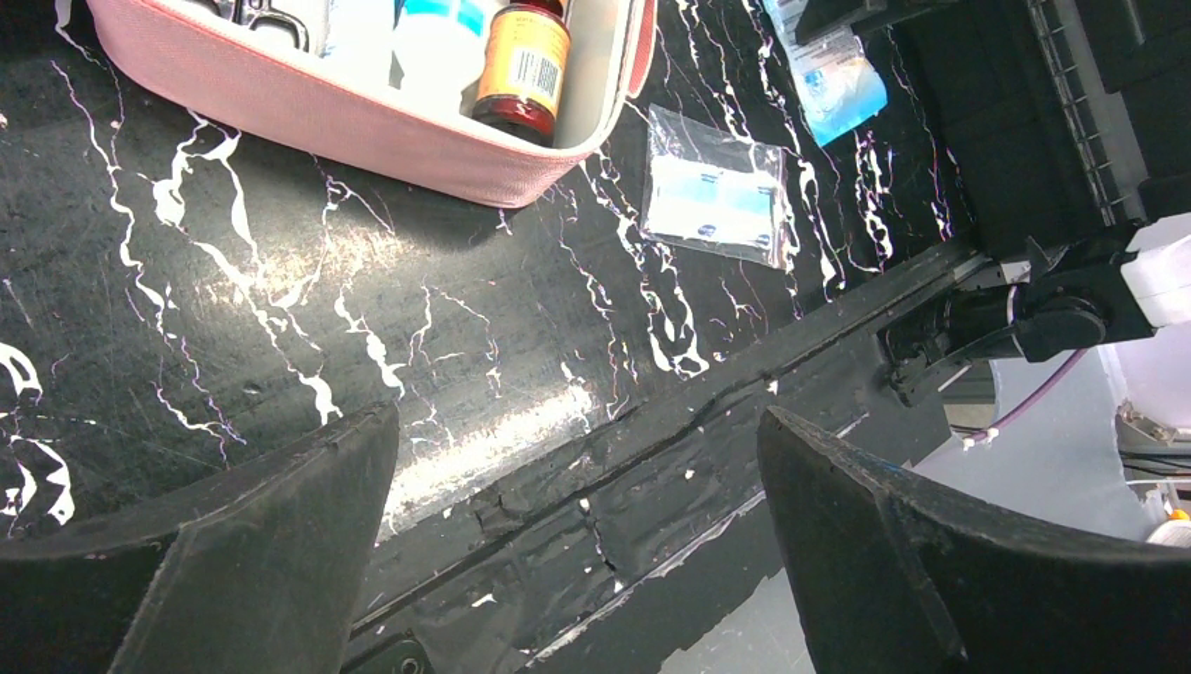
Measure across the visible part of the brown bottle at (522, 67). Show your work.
Actual size ~ 4.0 cm
Edge pixels: (486, 60), (563, 75)
Size in the image = sqrt((563 - 486)**2 + (75 - 60)**2) = 78 px
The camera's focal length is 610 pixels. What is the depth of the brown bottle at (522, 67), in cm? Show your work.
Depth = focal length * actual size / size in the image = 610 * 4.0 / 78 = 31.3 cm
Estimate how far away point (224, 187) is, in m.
0.281
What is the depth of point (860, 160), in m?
0.509
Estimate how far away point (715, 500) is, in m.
0.402
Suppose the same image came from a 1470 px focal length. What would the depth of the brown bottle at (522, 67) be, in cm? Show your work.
Depth = focal length * actual size / size in the image = 1470 * 4.0 / 78 = 75.4 cm
